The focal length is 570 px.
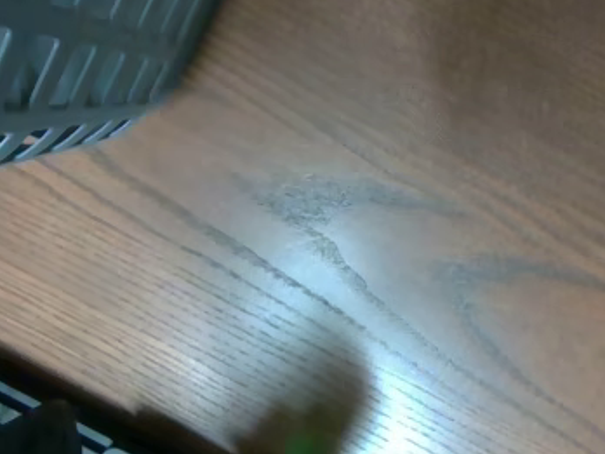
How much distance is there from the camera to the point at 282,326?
1.077ft

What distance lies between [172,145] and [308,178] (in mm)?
80

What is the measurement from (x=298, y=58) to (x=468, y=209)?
12.1 cm

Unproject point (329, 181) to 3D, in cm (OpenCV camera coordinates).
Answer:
(1.5, -2.4, 30.8)

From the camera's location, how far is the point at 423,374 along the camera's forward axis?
12.38 inches

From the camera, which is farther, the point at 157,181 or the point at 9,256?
the point at 9,256

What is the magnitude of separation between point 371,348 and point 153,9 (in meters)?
0.204

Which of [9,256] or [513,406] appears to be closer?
[513,406]

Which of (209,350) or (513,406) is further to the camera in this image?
(209,350)

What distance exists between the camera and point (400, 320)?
312 millimetres

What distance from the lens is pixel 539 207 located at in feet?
0.938

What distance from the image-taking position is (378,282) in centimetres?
31.1

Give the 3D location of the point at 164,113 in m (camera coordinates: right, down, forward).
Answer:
(-0.076, -0.063, 0.323)

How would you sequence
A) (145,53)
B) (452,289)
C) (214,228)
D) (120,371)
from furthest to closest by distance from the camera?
(120,371)
(214,228)
(452,289)
(145,53)

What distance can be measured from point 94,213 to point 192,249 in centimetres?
6.3

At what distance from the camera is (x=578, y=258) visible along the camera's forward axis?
0.937ft

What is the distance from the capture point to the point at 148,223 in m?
0.335

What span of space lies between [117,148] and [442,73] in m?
0.186

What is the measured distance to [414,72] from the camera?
28.9 centimetres

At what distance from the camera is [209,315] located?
33.7 cm

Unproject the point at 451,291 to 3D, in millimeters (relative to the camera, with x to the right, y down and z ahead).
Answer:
(81, 35, 303)

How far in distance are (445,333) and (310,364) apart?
80 mm

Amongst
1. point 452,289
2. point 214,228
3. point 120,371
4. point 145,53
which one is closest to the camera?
point 145,53
